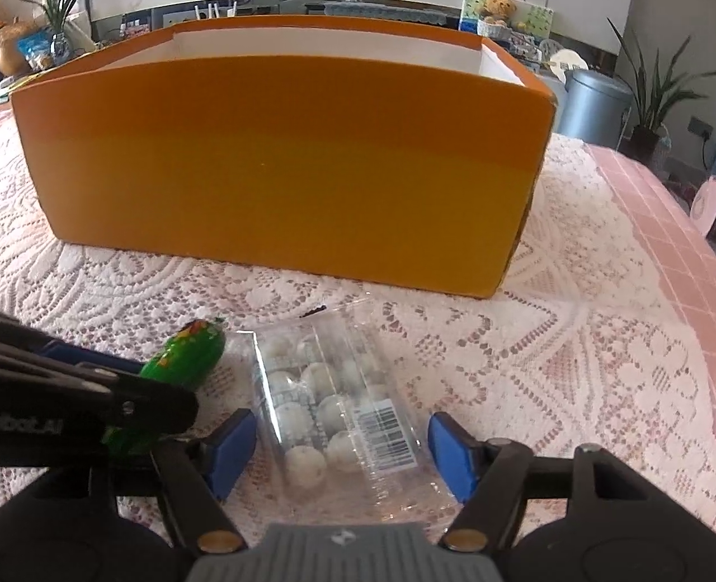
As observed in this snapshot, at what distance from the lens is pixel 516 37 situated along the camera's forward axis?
140.3cm

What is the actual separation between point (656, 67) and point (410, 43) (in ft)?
6.02

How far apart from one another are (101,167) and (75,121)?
32mm

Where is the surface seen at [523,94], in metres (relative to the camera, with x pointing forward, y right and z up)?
(0.147, 0.067, 0.080)

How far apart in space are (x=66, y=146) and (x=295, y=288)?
0.16 metres

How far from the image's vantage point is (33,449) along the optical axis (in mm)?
68

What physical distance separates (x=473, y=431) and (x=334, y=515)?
0.227 feet

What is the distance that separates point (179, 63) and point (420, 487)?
0.20 meters

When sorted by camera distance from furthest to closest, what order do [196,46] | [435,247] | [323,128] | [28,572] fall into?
1. [196,46]
2. [435,247]
3. [323,128]
4. [28,572]

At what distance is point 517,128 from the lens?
0.518 ft

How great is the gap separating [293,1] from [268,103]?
1.83m

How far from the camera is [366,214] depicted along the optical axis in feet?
0.64

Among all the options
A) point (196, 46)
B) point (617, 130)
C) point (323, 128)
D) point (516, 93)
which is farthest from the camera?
point (617, 130)

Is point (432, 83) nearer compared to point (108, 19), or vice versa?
point (432, 83)

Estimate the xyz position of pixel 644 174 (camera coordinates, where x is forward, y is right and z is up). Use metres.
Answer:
(0.435, 0.370, 0.157)

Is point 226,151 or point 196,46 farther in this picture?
point 196,46

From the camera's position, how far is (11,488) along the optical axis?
0.12m

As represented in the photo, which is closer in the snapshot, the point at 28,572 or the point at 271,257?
the point at 28,572

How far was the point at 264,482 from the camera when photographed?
0.14 meters

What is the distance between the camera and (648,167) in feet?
4.98

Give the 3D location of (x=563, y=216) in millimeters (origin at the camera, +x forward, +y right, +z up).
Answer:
(306, 165, 62)

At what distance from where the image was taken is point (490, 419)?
16.9cm

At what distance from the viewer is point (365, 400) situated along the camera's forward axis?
0.15 metres
